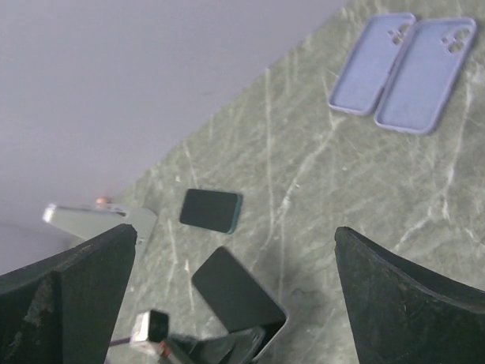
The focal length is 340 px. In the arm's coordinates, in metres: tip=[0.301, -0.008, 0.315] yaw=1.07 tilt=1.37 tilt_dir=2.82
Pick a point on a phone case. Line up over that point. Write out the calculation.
Phone case: pixel (438, 41)
Spot straight below the gripper: (434, 296)
Offset right in the picture ≈ 0.073 m
Offset up in the picture ≈ 0.307 m
Picture right, in the arm's axes = (cos(yaw), sin(yaw)) = (cos(1.07), sin(1.07)) = (0.480, 0.877)
Picture up, in the arm's axes = (-sin(yaw), cos(yaw)) = (-0.877, 0.480)
Move = offset right · picture right + offset up · picture up = 0.073 · (0.480, 0.877) + 0.307 · (-0.877, 0.480) = (-0.234, 0.211) m
Goal = tip + move = (0.301, -0.008) + (-0.234, 0.211) = (0.067, 0.203) m
Distance to move = √((-0.234)² + 0.211²) = 0.315 m
Lined up to begin with (within 0.02 m)? 0.315 ≥ 0.02, so no
